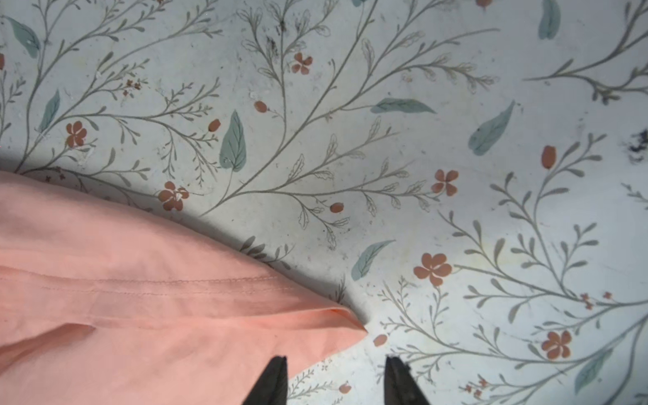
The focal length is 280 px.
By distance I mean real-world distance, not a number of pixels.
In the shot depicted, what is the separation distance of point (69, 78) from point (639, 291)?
1.157 feet

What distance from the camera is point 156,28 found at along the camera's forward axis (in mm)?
178

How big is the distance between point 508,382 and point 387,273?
9.0 cm

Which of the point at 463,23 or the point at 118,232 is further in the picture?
the point at 118,232

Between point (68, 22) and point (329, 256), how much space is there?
0.700 ft

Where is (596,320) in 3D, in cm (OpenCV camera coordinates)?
(14.8, 6.0, 14.3)

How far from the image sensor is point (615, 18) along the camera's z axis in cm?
13.8

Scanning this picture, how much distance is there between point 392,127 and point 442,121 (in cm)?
2.7

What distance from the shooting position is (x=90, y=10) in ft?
0.605

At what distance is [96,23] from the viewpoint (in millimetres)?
184

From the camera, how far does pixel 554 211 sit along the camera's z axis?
0.476 ft

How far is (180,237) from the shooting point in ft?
0.563

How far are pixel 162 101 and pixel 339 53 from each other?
112 millimetres

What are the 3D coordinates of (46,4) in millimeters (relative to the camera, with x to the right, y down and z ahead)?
(-175, -117, 189)

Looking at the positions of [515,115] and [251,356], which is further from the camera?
[251,356]

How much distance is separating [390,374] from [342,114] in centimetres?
12.4

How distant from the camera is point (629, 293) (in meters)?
0.140

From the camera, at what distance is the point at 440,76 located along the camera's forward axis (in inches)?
6.00

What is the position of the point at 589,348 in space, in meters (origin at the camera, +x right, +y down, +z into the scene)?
(0.146, 0.075, 0.144)

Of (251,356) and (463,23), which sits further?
(251,356)

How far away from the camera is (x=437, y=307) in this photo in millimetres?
157
